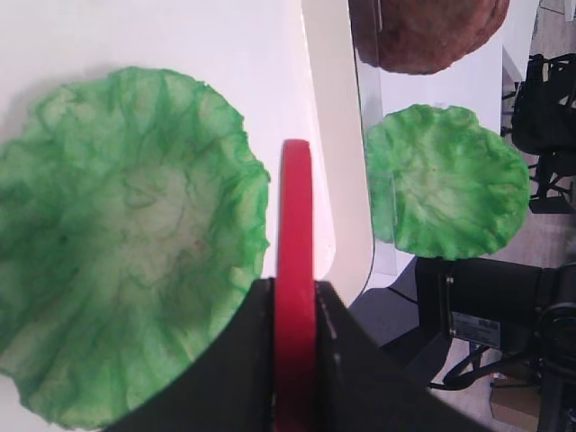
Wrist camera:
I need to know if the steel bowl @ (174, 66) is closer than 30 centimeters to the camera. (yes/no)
can't see any steel bowl
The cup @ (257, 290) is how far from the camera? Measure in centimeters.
not in the image
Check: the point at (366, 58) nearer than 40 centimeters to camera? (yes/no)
yes
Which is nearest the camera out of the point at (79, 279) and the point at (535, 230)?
the point at (79, 279)
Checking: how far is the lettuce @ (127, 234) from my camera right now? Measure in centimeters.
14.6 centimeters
